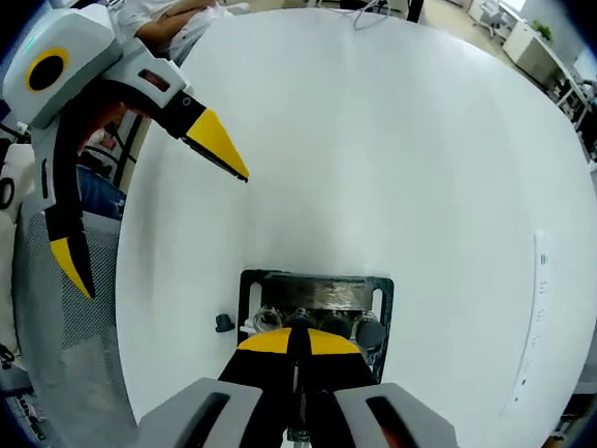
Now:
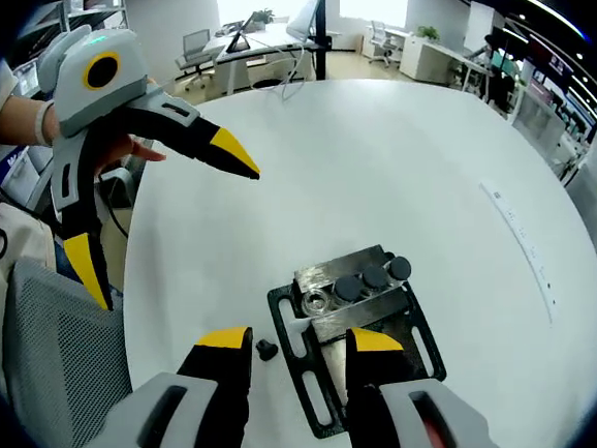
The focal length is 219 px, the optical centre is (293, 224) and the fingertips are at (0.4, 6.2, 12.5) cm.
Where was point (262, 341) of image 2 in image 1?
[223, 316]
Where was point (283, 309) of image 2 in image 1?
[253, 293]
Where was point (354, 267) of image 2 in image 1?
[325, 303]
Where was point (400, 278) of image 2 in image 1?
[364, 346]
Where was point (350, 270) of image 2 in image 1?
[319, 304]
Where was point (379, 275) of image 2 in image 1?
[343, 331]
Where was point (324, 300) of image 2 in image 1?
[278, 324]
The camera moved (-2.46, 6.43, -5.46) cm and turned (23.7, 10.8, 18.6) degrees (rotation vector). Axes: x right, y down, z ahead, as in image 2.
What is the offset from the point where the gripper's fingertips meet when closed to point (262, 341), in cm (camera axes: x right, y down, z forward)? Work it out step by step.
In image 1: (223, 316)
Lens distortion: noticeable, but triangulation still works here
Corrected for the turn = (223, 316) rotated by (-23.7, -10.8, -18.6) degrees = (206, 510)
Parallax in y = 510 - 341 = 169 px
Pixels from centre = 510 - 224 = 286 px
Depth = (focal length * move down - pixels from centre * move ahead) / parallax = (219 * 6.43 - 286 * (-5.46)) / 169 = (1408.17 - (-1561.56)) / 169 = 2969.73 / 169 = 17.6 cm
Right of the camera ≈ -2.7 cm
Down from the camera ≈ 10.6 cm
From the fingertips = (right, down, depth) - fingertips = (-2.7, 10.6, 17.6) - (0.4, 6.2, 12.5) = (-3.1, 4.4, 5.1) cm
If I closed now, would that point be between the fingertips? no
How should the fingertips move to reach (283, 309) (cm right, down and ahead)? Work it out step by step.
In image 1: (253, 293)
Lens distortion: small
Corrected for the turn = (253, 293) rotated by (-23.7, -10.8, -18.6) degrees = (241, 444)
Parallax in y = 444 - 309 = 135 px
Pixels from centre = 444 - 224 = 220 px
Depth = (focal length * move down - pixels from centre * move ahead) / parallax = (219 * 6.43 - 220 * (-5.46)) / 135 = (1408.17 - (-1201.2)) / 135 = 2609.37 / 135 = 19.3 cm
Right of the camera ≈ -0.9 cm
Down from the camera ≈ 8.0 cm
From the fingertips = (right, down, depth) - fingertips = (-0.9, 8.0, 19.3) - (0.4, 6.2, 12.5) = (-1.3, 1.8, 6.8) cm
If I closed now, would that point be between the fingertips? no
